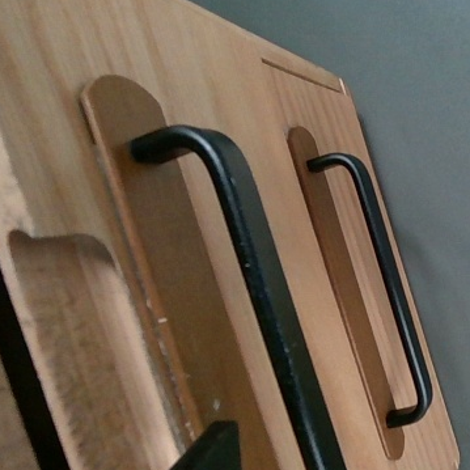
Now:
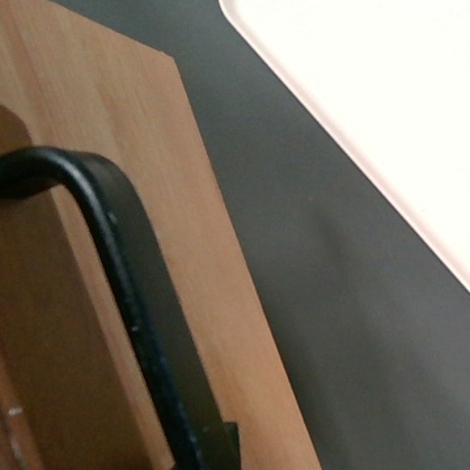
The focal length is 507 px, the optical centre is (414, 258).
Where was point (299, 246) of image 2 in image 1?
out of view
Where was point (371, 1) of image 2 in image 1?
out of view
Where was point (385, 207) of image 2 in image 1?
out of view
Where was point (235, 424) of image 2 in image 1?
on the gripper
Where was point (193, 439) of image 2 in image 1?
on the gripper
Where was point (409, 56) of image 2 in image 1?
out of view
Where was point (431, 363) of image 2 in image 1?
out of view
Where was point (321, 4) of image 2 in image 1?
out of view
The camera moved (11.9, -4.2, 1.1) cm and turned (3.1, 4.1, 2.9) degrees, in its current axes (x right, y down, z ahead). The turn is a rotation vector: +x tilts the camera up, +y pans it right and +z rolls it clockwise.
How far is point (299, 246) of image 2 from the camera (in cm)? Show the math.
Same point in image 1: out of view, so can't triangulate
Depth by eye ≈ 39.4 cm
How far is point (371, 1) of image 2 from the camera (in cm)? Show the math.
Same point in image 1: out of view, so can't triangulate
Depth by eye ≈ 35.7 cm
